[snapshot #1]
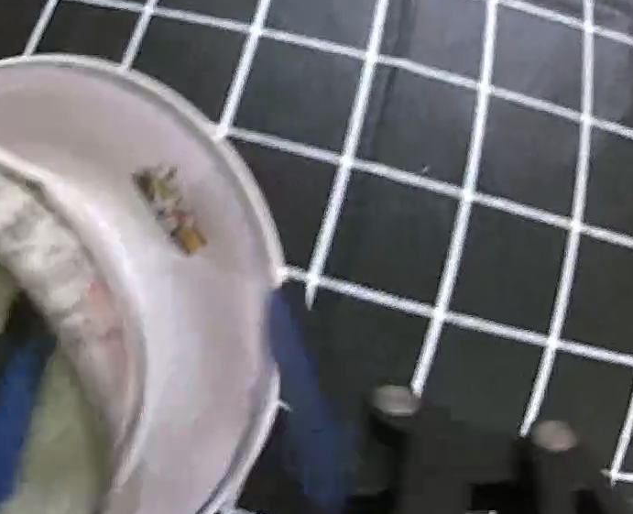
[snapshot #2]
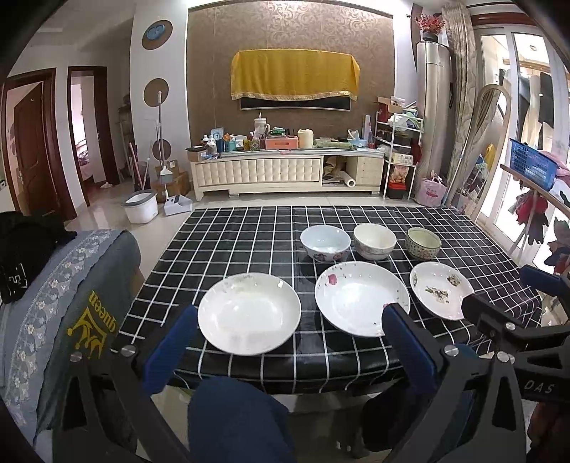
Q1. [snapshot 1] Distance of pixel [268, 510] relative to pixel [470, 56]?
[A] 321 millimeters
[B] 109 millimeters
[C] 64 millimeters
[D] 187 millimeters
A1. [D]

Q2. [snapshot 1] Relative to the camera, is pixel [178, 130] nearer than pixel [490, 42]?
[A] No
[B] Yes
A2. [B]

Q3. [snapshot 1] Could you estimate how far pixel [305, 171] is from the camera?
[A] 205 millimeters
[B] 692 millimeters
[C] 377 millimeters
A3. [A]

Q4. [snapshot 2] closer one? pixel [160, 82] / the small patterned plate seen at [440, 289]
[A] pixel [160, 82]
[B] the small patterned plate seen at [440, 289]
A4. [B]

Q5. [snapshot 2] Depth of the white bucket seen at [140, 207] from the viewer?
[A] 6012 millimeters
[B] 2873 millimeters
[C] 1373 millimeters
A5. [C]

